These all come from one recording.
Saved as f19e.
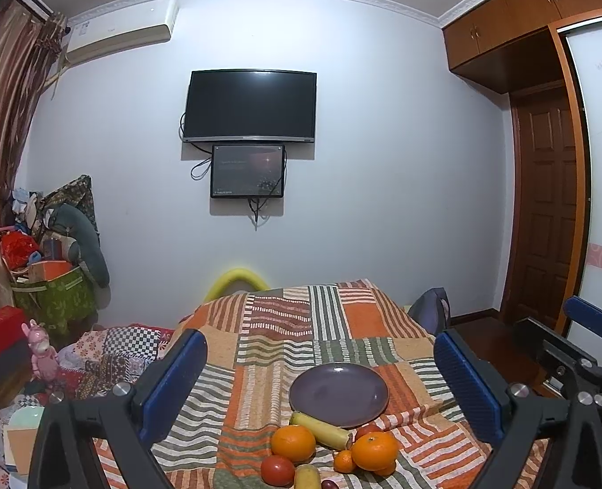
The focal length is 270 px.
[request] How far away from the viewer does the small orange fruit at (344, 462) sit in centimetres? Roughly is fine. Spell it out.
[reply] Twenty-nine centimetres.
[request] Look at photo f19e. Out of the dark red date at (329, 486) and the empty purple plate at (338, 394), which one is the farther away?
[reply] The empty purple plate.
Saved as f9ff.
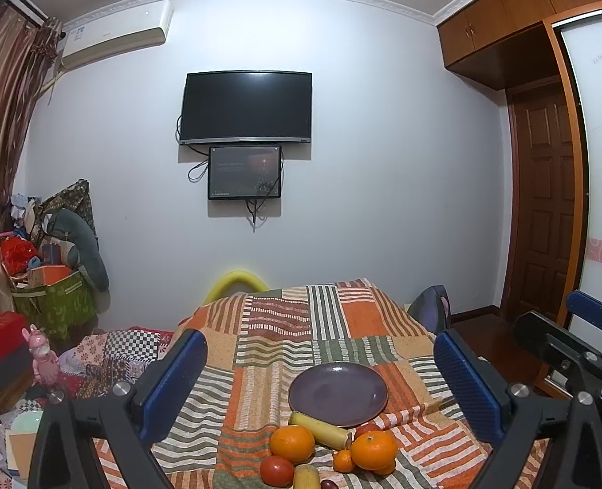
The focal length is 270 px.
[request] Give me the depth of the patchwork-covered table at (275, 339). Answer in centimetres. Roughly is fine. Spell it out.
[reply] Sixty-eight centimetres.
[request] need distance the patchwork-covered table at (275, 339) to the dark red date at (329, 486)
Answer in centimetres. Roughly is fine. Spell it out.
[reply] Forty-five centimetres.
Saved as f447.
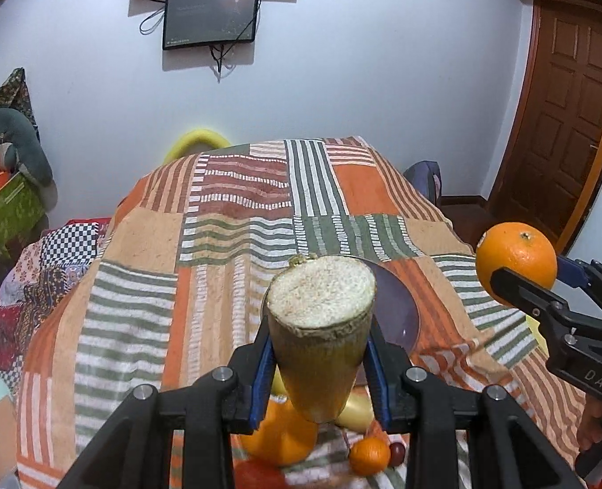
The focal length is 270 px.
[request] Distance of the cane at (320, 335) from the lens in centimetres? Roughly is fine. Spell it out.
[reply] Eight centimetres.
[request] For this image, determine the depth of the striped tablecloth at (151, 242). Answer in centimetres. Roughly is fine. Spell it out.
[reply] Thirty-nine centimetres.
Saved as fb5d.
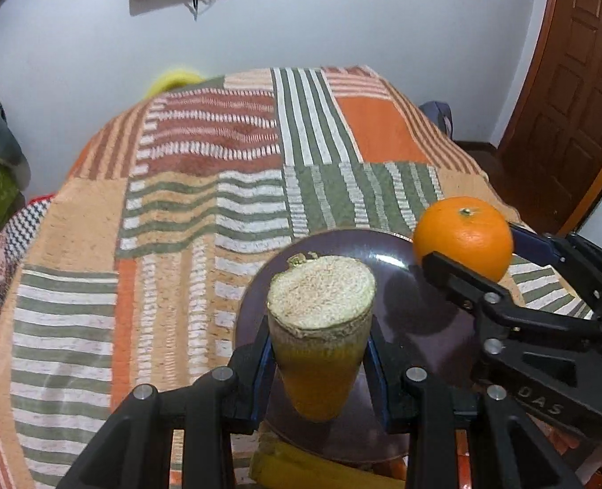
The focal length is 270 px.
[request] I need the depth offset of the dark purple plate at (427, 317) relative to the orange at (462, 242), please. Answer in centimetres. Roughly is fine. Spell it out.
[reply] Eight centimetres.
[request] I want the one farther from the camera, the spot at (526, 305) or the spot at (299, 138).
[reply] The spot at (299, 138).
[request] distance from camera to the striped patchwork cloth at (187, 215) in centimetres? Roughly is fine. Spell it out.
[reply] Twenty-seven centimetres.
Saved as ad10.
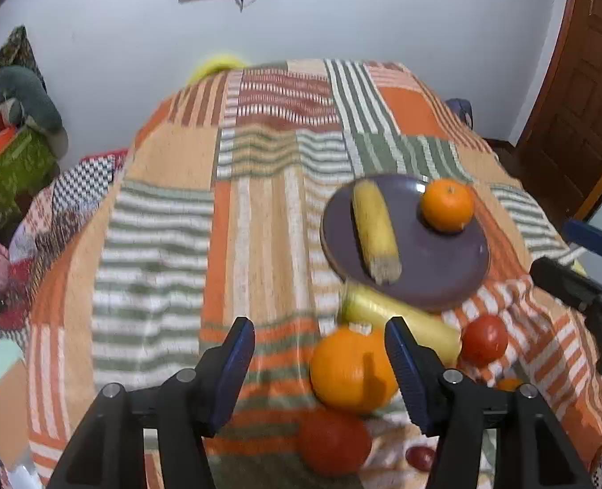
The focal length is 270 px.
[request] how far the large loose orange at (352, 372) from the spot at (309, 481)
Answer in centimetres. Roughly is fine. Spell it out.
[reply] Nine centimetres.
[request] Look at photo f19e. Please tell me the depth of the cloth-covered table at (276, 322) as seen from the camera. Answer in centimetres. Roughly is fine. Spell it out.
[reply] Seventy-three centimetres.
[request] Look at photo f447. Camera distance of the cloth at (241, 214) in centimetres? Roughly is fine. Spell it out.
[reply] Forty-seven centimetres.
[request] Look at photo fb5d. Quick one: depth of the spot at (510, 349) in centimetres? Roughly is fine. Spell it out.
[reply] Seven centimetres.
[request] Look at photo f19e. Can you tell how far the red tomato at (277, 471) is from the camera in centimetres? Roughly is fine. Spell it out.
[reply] Twenty-seven centimetres.
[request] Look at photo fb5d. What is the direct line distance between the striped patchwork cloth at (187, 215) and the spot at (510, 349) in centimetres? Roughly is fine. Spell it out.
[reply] Twenty-nine centimetres.
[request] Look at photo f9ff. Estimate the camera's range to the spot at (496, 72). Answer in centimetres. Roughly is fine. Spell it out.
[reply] One hundred thirty-nine centimetres.
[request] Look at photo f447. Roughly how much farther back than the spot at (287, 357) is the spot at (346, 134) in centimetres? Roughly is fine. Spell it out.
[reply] One hundred twenty-eight centimetres.
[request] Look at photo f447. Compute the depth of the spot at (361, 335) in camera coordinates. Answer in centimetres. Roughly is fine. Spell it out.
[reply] Eight centimetres.
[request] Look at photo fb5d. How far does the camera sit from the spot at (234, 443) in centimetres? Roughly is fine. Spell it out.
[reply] Fourteen centimetres.
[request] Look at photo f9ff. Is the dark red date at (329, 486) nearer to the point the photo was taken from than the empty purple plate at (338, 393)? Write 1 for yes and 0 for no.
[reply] 1
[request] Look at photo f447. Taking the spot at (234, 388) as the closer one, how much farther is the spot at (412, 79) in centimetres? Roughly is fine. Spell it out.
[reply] One hundred sixteen centimetres.
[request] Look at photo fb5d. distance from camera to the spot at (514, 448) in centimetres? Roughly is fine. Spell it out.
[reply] Four centimetres.
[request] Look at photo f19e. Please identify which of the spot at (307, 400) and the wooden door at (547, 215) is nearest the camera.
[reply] The spot at (307, 400).
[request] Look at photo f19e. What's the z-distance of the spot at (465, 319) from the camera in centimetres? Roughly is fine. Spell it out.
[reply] One hundred ninety-three centimetres.
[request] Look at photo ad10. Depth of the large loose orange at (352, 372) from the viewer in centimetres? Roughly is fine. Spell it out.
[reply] Sixteen centimetres.
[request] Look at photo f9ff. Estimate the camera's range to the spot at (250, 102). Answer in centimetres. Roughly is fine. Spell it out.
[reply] One hundred thirty-four centimetres.
